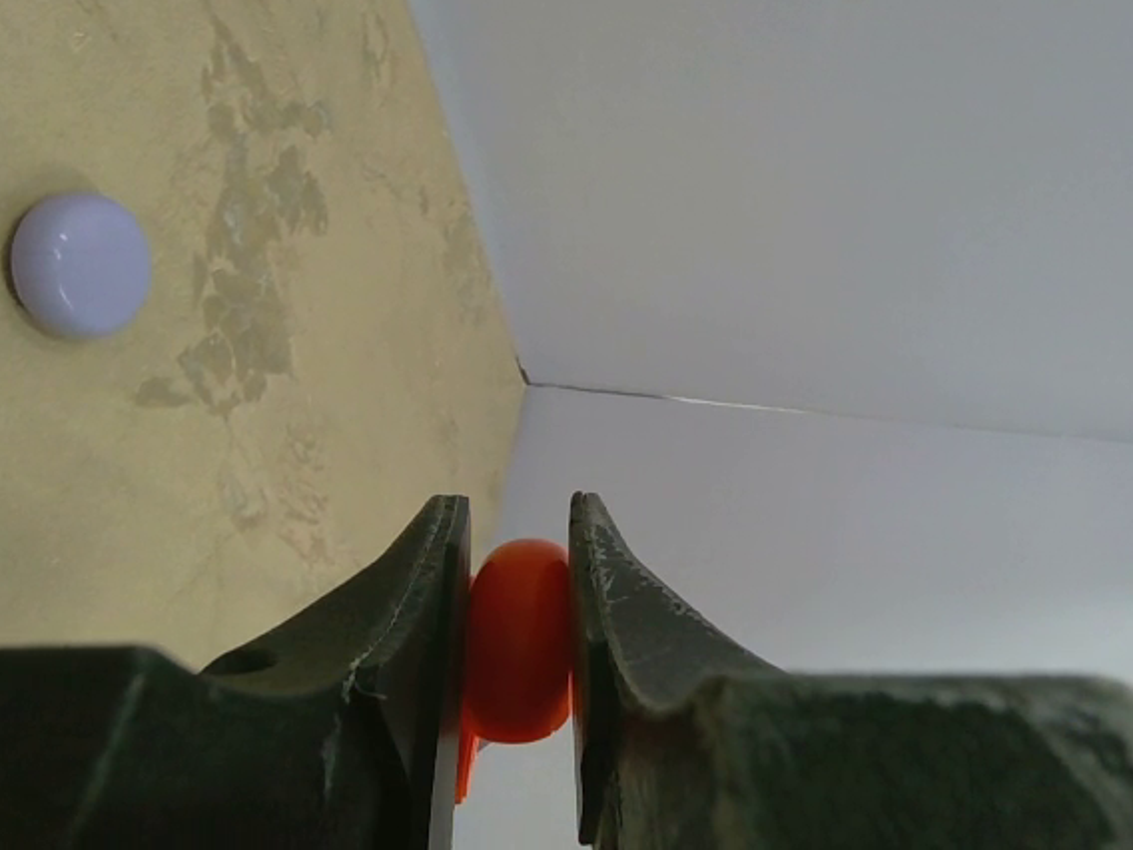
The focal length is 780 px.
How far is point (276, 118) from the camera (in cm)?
38.6
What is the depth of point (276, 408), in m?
0.414
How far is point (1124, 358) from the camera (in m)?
0.764
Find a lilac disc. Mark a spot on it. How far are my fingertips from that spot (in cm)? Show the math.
Where the fingertips would meet: pixel (517, 508), depth ~ 14.8 cm
Lilac disc: pixel (78, 252), depth ~ 25.3 cm
Ahead = object depth - fingertip depth = 25.3 - 14.8 = 10.5 cm
Right of the fingertips ~ -15.0 cm
Down from the fingertips ~ -6.6 cm
Straight-line distance = sqrt(ahead**2 + right**2 + down**2) = sqrt(10.5**2 + (-15.0)**2 + (-6.6)**2) = 19.5 cm
